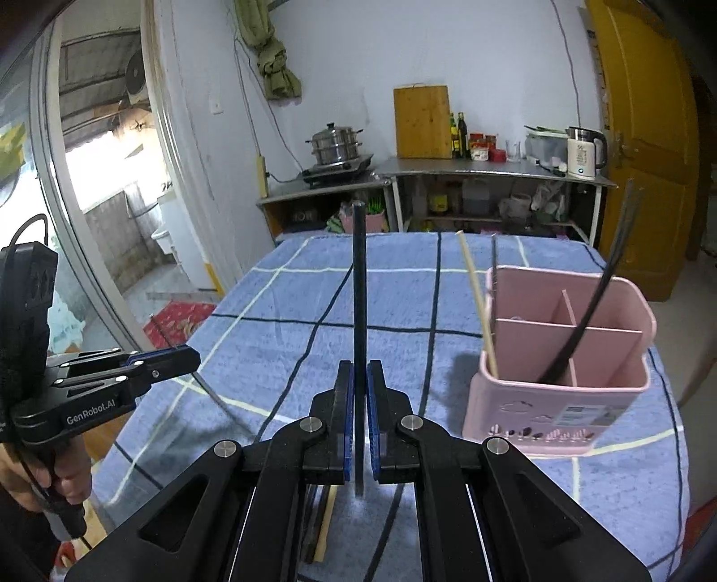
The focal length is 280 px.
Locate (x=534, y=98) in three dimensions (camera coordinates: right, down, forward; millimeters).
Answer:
(979, -1112, 956)

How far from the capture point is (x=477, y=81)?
102.8cm

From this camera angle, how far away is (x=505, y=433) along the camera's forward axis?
7.52 inches

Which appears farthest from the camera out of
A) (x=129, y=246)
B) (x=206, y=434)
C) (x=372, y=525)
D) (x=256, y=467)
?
(x=129, y=246)

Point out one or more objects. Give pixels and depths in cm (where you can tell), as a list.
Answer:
- blue checked tablecloth [278,313]: 44.7 cm
- pink divided utensil holder [534,404]: 15.4 cm
- black chopstick [358,286]
- wooden chopstick [481,304]

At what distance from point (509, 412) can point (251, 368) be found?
319mm

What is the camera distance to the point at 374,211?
1.277 meters

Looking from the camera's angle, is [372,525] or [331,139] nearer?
[372,525]

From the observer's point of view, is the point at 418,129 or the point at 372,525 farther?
the point at 418,129

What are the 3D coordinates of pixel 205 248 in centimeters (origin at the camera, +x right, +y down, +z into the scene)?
(-77.8, -27.3, 126.2)

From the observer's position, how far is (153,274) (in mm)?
2806

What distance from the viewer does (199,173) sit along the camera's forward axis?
102.4cm

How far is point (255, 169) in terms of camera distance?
4.270 feet

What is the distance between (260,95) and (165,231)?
1511mm

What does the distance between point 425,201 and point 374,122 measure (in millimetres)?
567

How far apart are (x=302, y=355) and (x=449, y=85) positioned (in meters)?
1.567

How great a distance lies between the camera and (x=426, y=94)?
1.148 metres

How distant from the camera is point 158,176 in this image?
7.104 ft
